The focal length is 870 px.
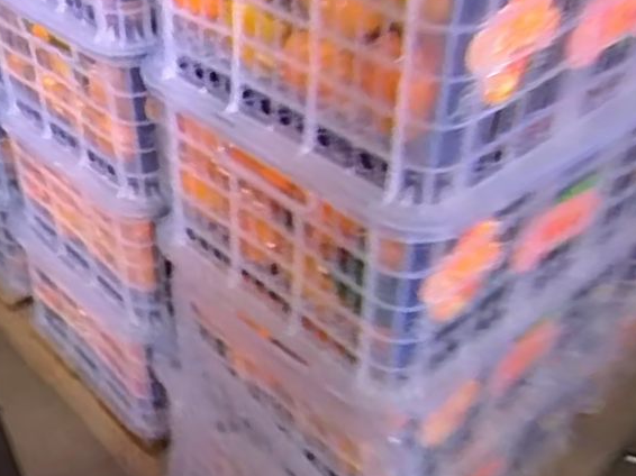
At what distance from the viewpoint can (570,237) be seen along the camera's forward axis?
2.332 ft

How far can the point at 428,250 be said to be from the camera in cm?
58.1

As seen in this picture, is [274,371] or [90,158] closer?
[274,371]

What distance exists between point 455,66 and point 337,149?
11.3 centimetres

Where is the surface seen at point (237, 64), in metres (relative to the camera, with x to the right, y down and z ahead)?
(-0.057, -0.123, 0.609)

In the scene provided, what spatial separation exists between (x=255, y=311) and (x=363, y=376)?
0.385 ft

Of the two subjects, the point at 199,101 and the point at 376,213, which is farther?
the point at 199,101

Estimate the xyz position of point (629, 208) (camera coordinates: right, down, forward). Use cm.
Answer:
(26.1, -2.7, 77.8)

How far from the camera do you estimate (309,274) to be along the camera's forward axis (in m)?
0.660

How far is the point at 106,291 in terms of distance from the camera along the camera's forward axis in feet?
3.207

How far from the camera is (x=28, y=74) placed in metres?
0.894

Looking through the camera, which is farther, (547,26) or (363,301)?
(363,301)

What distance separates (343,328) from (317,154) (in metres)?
0.140

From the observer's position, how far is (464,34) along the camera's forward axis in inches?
18.85

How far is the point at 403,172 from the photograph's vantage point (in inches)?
21.10

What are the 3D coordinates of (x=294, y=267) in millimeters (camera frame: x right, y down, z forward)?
(-18, 22, 672)

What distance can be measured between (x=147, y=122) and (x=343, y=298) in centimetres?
26.8

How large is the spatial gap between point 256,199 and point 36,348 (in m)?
0.642

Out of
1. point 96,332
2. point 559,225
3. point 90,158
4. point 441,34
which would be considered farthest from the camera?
point 96,332

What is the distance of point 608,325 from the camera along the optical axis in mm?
1046

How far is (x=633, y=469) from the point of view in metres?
1.192

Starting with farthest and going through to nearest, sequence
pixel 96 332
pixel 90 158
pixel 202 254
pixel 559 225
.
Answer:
1. pixel 96 332
2. pixel 90 158
3. pixel 202 254
4. pixel 559 225

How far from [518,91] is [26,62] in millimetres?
551
